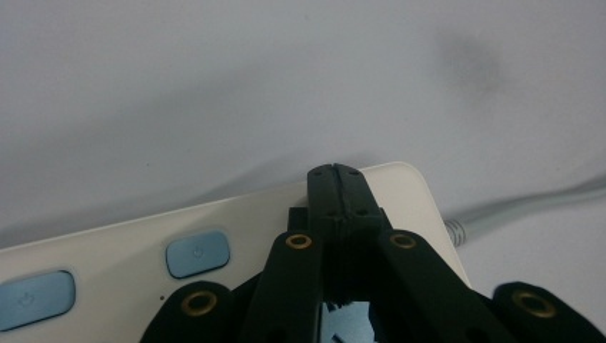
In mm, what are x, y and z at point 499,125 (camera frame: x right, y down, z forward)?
(123, -29, 193)

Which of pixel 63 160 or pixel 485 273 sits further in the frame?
pixel 485 273

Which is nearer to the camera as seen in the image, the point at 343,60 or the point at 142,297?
the point at 142,297

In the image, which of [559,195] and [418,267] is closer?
[418,267]

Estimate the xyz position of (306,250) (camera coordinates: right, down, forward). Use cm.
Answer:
(0.1, 1.8, 6.9)

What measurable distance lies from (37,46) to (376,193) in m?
0.160

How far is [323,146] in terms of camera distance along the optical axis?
156 millimetres

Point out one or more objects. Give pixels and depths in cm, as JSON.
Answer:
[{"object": "blue button", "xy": [199, 253], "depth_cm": 9.6}, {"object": "strip", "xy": [216, 230], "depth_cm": 10.0}]

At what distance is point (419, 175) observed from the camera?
12.7 cm

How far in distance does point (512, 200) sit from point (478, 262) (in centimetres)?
4.7

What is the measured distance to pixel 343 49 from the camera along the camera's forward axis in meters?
0.181

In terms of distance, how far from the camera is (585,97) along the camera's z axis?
0.738 feet

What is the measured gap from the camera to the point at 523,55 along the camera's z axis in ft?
0.733

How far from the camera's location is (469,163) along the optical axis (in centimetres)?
17.7

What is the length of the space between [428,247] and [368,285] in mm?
19

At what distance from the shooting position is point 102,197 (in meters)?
0.123

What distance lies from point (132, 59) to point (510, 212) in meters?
0.213

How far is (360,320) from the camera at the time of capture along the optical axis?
8.2cm
